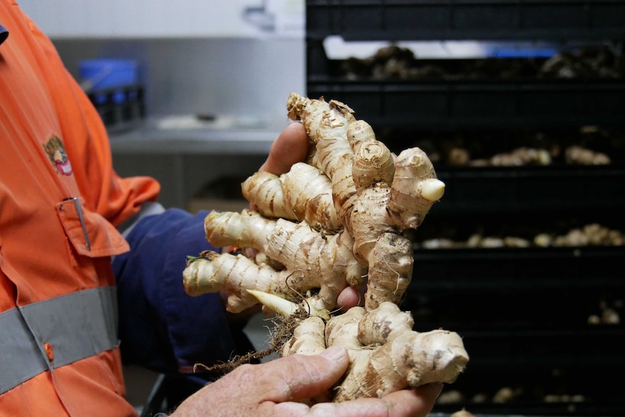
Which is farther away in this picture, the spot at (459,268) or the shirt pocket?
spot at (459,268)
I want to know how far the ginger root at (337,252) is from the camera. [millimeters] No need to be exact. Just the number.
704
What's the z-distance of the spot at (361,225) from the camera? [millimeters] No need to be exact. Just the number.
667
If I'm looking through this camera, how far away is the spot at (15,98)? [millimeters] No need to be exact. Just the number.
760
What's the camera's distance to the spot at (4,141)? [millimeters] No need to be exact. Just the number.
732
